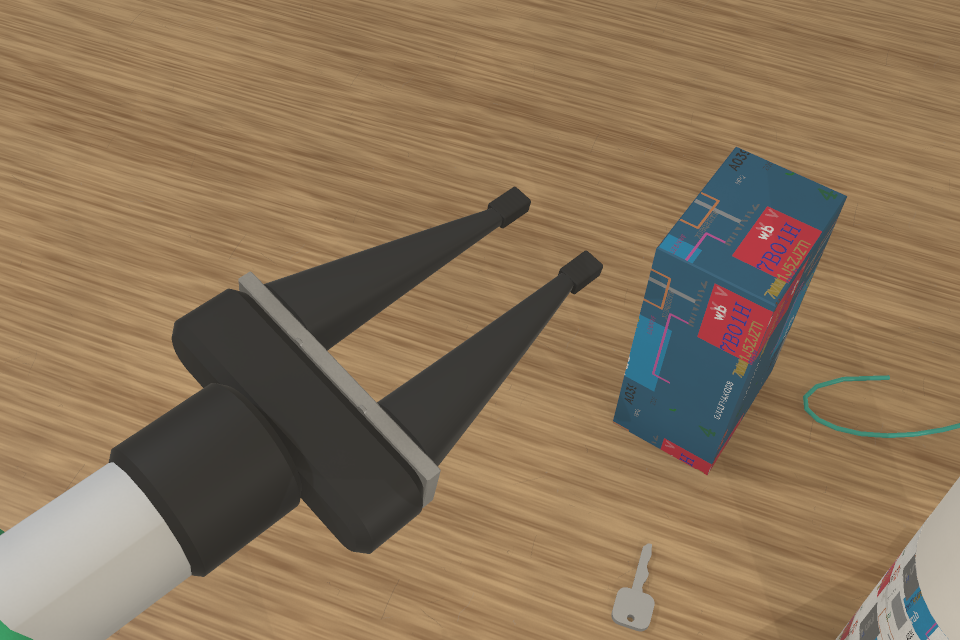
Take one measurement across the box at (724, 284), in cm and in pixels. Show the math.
Physical size: about 17.6 cm
Opposite edges: (655, 446), (776, 165)
Apparent size = sqrt((776 - 655)^2 + (446 - 165)^2) = 306 px
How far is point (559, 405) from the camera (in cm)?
65.0
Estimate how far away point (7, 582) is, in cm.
30.5
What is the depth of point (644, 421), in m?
0.623
